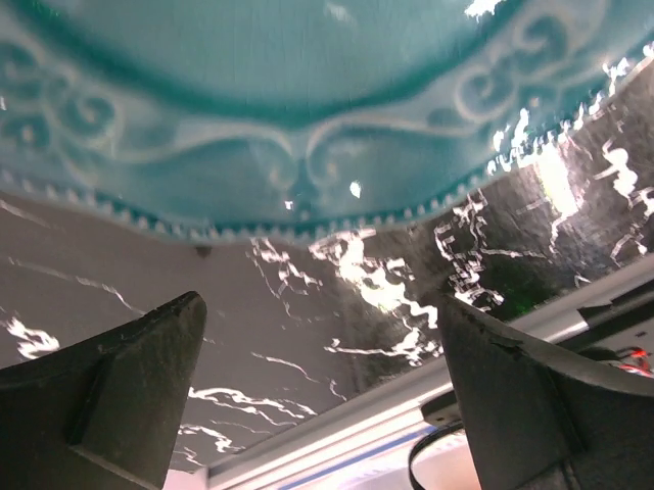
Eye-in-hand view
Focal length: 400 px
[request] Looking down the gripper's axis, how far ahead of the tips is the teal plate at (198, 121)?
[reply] 0.8 in.
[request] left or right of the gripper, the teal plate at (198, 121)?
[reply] Left.
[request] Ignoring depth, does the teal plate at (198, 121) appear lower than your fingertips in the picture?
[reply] No.
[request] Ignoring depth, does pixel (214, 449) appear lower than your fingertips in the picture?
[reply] Yes.
